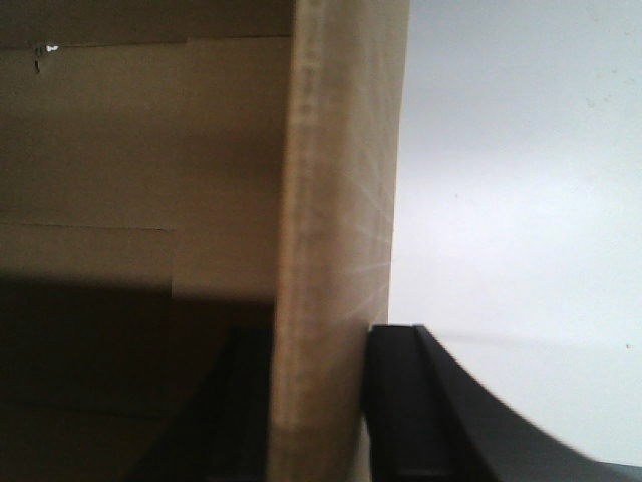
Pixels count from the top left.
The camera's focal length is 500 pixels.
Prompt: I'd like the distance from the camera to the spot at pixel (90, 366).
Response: 35.5 centimetres

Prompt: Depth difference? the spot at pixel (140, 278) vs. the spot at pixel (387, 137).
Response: 19.9 centimetres

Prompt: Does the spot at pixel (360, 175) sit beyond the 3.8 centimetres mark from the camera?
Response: yes

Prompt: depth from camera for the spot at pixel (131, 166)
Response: 36.4 centimetres

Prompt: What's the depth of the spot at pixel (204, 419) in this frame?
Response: 8.0 centimetres

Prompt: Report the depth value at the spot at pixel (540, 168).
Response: 42.6 centimetres

